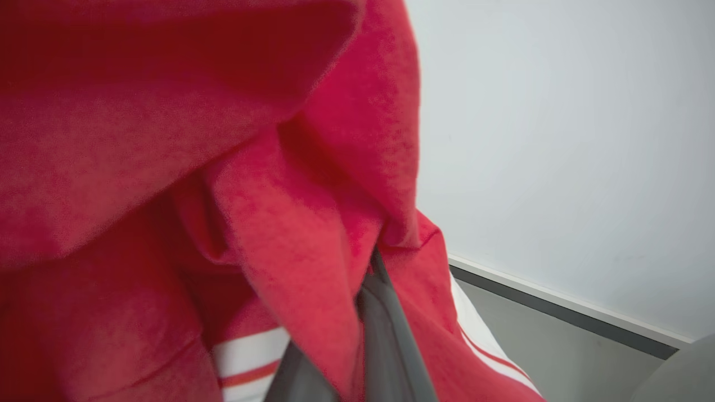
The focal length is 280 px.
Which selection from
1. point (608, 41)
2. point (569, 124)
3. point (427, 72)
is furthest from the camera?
point (427, 72)

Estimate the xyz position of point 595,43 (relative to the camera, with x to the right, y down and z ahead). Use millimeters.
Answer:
(331, -220, 364)

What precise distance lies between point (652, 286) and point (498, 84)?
0.448 meters

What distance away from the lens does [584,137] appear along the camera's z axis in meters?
0.422

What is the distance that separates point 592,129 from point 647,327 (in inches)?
16.04

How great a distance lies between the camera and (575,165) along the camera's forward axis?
1.460ft

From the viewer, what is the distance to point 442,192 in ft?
2.000

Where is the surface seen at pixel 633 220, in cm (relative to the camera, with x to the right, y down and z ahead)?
(45.3, 3.2, 43.2)

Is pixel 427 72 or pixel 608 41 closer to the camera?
pixel 608 41

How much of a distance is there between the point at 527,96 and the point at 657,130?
0.180 m

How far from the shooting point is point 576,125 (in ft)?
1.380

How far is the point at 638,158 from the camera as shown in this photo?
15.51 inches

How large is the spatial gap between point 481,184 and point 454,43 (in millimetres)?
267

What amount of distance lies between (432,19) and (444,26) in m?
0.025

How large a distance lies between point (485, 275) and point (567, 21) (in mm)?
511

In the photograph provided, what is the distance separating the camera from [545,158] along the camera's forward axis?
0.467 metres

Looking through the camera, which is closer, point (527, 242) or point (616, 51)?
point (616, 51)

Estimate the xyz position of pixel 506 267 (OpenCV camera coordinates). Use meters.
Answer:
(0.330, 0.148, 0.608)

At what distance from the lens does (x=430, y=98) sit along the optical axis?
1.735 feet

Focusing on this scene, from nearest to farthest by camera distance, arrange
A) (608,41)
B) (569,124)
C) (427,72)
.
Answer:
(608,41) → (569,124) → (427,72)

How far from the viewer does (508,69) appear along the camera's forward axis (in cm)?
43.8

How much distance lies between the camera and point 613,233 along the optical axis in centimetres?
45.8

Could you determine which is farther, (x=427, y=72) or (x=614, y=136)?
(x=427, y=72)
